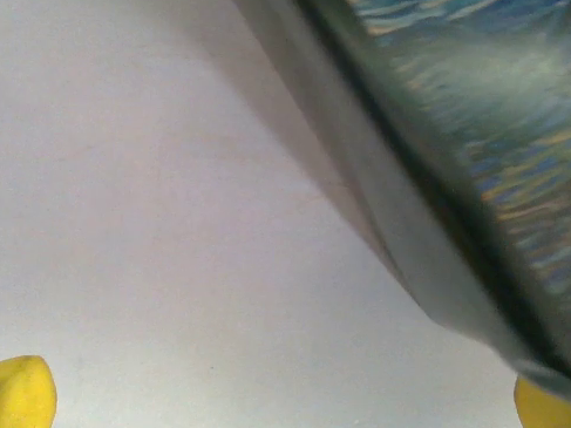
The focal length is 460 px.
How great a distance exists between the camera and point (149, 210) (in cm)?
14.9

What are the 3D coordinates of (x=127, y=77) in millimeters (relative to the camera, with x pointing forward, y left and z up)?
(157, 55, 47)

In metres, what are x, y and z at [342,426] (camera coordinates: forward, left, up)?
(0.132, -0.016, -0.061)

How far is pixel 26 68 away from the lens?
16.3cm

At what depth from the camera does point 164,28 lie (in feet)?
0.52

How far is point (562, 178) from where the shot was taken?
0.438 ft

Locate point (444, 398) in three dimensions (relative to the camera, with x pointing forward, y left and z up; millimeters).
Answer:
(130, -45, -51)

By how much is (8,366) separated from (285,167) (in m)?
0.09

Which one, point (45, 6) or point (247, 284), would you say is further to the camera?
point (45, 6)

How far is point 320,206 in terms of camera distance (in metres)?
0.14

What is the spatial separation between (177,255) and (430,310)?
3.08 inches

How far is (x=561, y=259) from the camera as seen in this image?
0.13m

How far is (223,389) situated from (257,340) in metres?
0.02

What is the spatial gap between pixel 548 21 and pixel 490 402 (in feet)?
0.38

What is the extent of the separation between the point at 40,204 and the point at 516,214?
15.1 centimetres

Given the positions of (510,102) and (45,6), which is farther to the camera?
(45,6)

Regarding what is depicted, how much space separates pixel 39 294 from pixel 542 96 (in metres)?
0.17

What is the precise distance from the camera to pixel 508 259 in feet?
0.42

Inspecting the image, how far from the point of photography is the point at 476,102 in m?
0.14

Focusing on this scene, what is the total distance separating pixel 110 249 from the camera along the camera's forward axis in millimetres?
149
